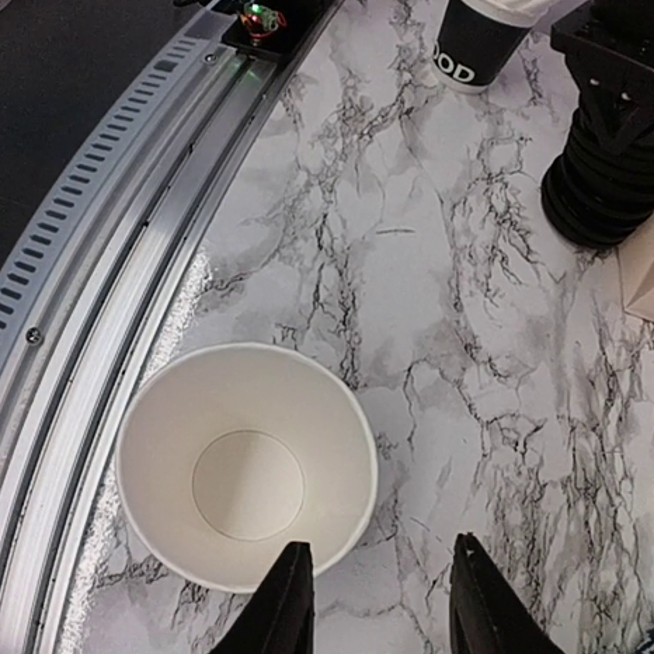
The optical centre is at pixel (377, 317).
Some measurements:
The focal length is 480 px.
Where in 3D space is the cup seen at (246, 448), relative to the camera? Use the camera axes x right, y down, z forward and give the answer in centimeters. -> (-7.2, 7.2, 25.4)
